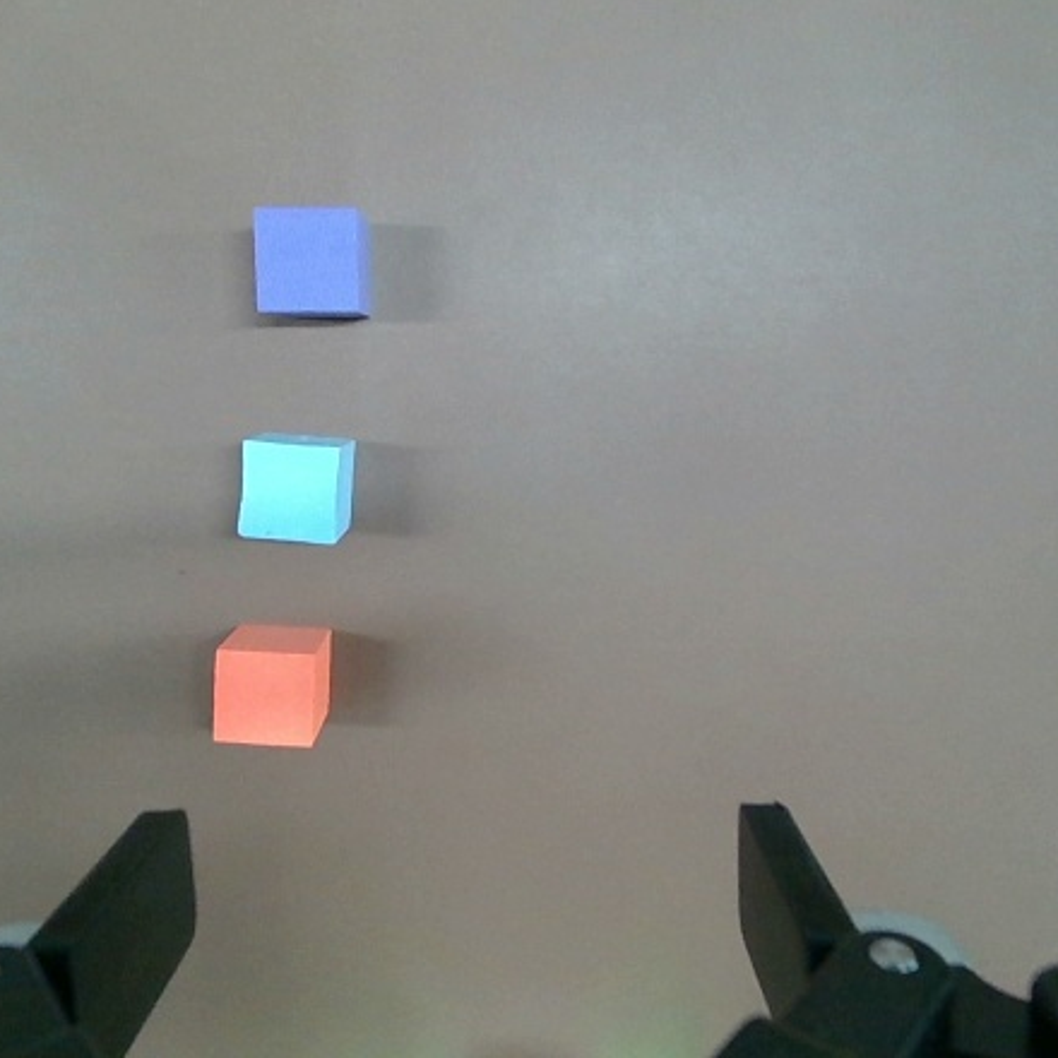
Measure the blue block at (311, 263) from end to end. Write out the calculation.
Real span ≈ 6.5 cm
Opposite edges: (256, 263), (369, 263)
Span in pixels = 369 − 256 = 113 px
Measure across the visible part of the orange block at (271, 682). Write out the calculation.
Real span ≈ 7.8 cm
Opposite edges: (268, 745), (275, 625)
Span in pixels = √((275 − 268)² + (745 − 625)²) = 120 px
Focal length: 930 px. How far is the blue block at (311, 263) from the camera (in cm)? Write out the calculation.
Depth = focal length × real span / span in pixels = 930 × 6.5 / 113 = 53.5 cm
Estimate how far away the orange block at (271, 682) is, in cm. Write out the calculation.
Depth = focal length × real span / span in pixels = 930 × 7.8 / 120 = 60.5 cm
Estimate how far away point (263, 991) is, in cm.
67.1
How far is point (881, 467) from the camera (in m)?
0.632
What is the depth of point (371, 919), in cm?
66.6
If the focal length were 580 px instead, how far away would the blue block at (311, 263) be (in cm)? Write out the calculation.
Depth = focal length × real span / span in pixels = 580 × 6.5 / 113 = 33.4 cm
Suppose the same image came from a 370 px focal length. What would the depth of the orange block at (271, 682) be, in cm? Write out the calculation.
Depth = focal length × real span / span in pixels = 370 × 7.8 / 120 = 24.1 cm
